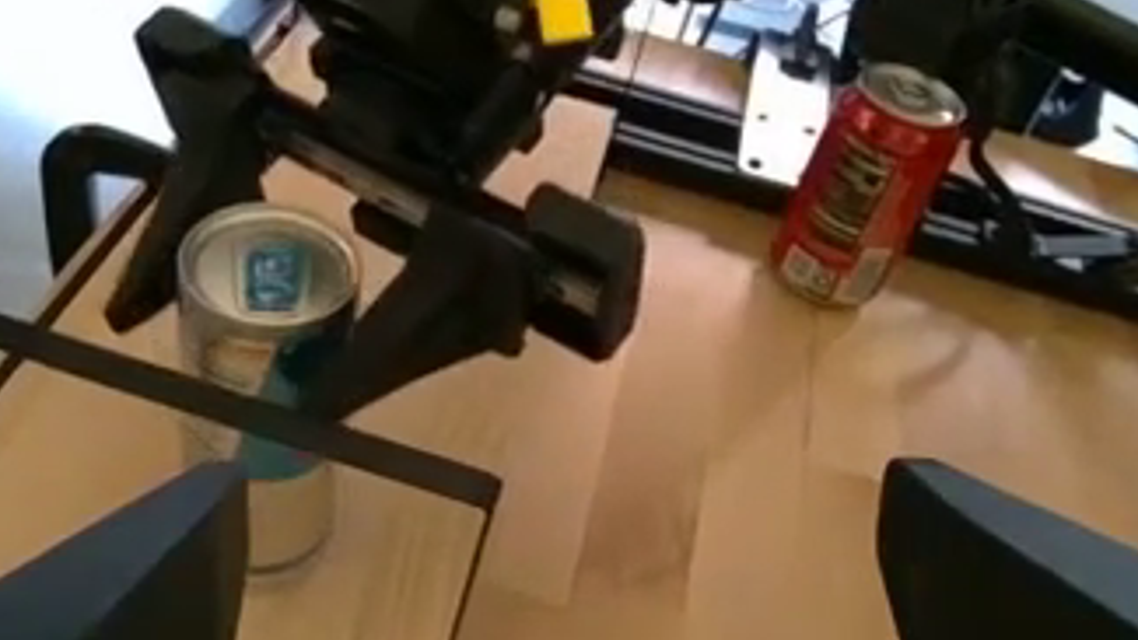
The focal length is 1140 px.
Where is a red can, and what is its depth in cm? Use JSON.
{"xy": [884, 145], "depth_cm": 56.0}
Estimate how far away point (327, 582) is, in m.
0.40
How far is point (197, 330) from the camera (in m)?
0.32
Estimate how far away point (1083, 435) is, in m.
0.58
